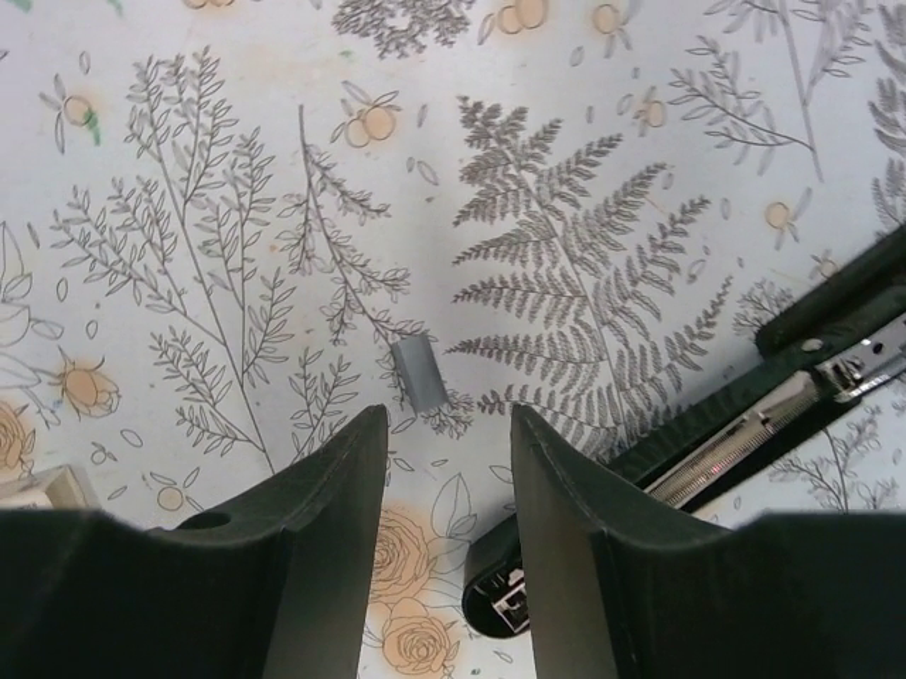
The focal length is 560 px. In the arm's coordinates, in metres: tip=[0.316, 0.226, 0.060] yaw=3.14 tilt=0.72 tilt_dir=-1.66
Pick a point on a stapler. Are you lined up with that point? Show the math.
Stapler: pixel (835, 347)
Spot straight below the gripper: (440, 379)
Gap right in the image ≈ 0.124 m
Gap up in the image ≈ 0.014 m
Image right, in the arm's axes = (cos(yaw), sin(yaw)) = (cos(3.14), sin(3.14)) = (-1.000, 0.002)
Image up, in the arm's axes = (-sin(yaw), cos(yaw)) = (-0.002, -1.000)
Move = gap right × image right + gap up × image up = 0.124 × (-1.000, 0.002) + 0.014 × (-0.002, -1.000) = (-0.124, -0.014) m
New position = tip + move = (0.316, 0.226) + (-0.124, -0.014) = (0.192, 0.212) m
Length of the move = √((-0.124)² + (-0.014)²) = 0.125 m
Lined up (within 0.02 m)? 0.125 ≥ 0.02, so no
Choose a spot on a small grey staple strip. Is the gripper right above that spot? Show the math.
Small grey staple strip: pixel (414, 354)
Spot straight below the gripper: (440, 379)
Gap right in the image ≈ -0.009 m
Gap up in the image ≈ 0.009 m
Image right, in the arm's axes = (cos(yaw), sin(yaw)) = (cos(3.14), sin(3.14)) = (-1.000, 0.002)
Image up, in the arm's axes = (-sin(yaw), cos(yaw)) = (-0.002, -1.000)
Move = gap right × image right + gap up × image up = -0.009 × (-1.000, 0.002) + 0.009 × (-0.002, -1.000) = (0.009, -0.009) m
New position = tip + move = (0.316, 0.226) + (0.009, -0.009) = (0.325, 0.217) m
Length of the move = √(0.009² + (-0.009)²) = 0.013 m
Lined up (within 0.02 m)? 0.013 < 0.02, so yes
